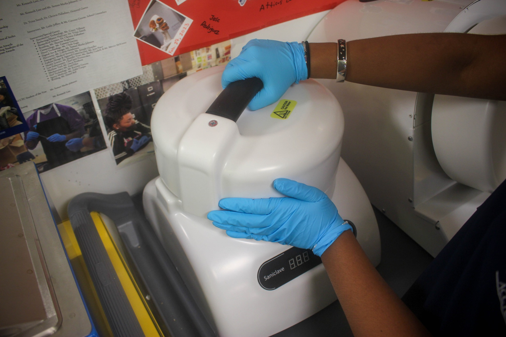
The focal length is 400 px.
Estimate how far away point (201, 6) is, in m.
0.620
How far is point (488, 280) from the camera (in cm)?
35.9
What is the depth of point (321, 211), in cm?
50.5
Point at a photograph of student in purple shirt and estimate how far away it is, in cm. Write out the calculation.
Location: (63, 132)
Opposite edges: (15, 163), (95, 115)
Size in pixels = sqrt((95 - 15)^2 + (163 - 115)^2) = 93 px
Actual size: about 14.4 cm
Distance = focal length * actual size / size in pixels = 400 * 14.4 / 93 = 61.9 cm
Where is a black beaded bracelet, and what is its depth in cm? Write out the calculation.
Location: (307, 58)
Opposite edges: (306, 41), (309, 77)
Size in pixels = sqrt((309 - 306)^2 + (77 - 41)^2) = 36 px
Actual size: about 5.3 cm
Distance = focal length * actual size / size in pixels = 400 * 5.3 / 36 = 58.9 cm
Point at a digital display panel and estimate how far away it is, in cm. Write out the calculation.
Location: (286, 267)
Opposite edges: (258, 280), (316, 255)
Size in pixels = sqrt((316 - 258)^2 + (280 - 255)^2) = 63 px
Actual size: about 8.5 cm
Distance = focal length * actual size / size in pixels = 400 * 8.5 / 63 = 54.0 cm
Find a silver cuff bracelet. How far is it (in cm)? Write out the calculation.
Location: (341, 60)
Opposite edges: (341, 81), (342, 39)
Size in pixels = sqrt((342 - 341)^2 + (81 - 39)^2) = 42 px
Actual size: about 6.2 cm
Distance = focal length * actual size / size in pixels = 400 * 6.2 / 42 = 59.0 cm
